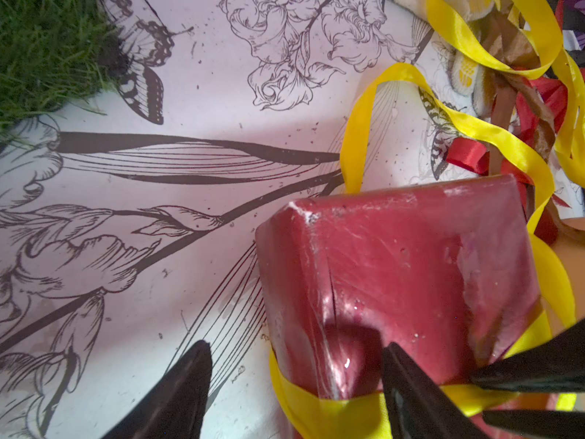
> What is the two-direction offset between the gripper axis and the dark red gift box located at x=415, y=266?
48 mm to the right; 25 mm up.
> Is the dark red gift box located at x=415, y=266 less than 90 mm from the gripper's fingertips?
Yes.
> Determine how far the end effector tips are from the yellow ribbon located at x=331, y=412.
20 mm.
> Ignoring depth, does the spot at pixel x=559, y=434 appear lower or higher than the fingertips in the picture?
Lower.
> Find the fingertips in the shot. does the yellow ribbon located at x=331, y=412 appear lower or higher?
Lower.
